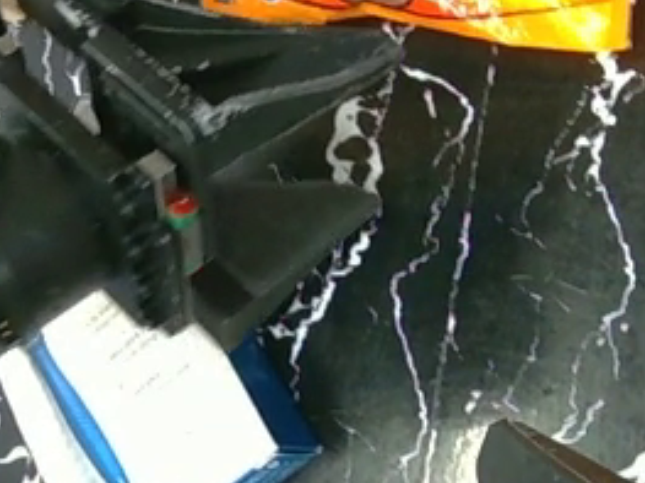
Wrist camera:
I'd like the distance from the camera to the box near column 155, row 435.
37.3 centimeters

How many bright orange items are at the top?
There is one bright orange item at the top.

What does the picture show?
A black robot gripper is over a black surface with white marble-like veins, with a white and blue box at the lower left and something bright orange along the top.

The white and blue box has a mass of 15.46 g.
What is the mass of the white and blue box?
It is 15.46 g.

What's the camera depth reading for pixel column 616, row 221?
33.5 centimeters

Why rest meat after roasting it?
Resting helps the meat keep its juices when it is cut.

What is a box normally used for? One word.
Storage

